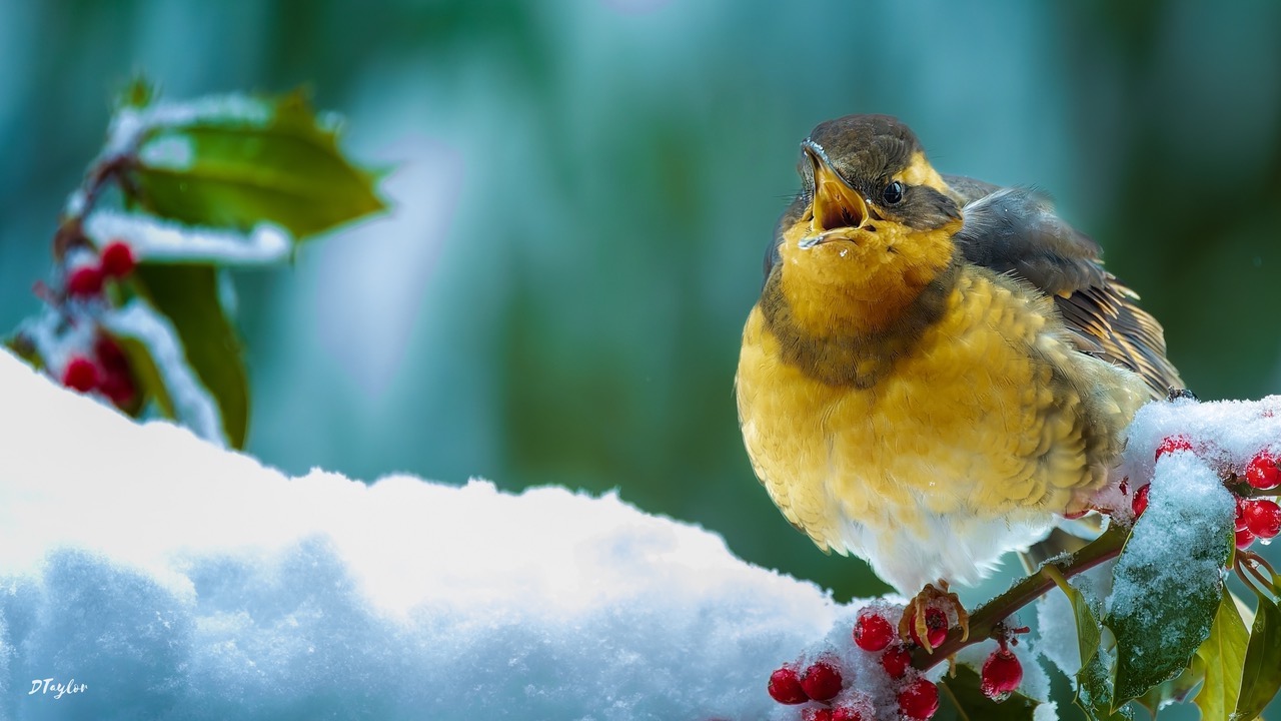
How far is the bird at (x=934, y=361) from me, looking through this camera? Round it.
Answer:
40cm
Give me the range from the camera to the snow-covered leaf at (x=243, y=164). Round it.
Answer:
49cm
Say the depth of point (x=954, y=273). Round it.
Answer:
42cm
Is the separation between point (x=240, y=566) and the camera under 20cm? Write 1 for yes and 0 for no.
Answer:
0
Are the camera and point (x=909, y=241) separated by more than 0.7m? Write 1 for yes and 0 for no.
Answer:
0
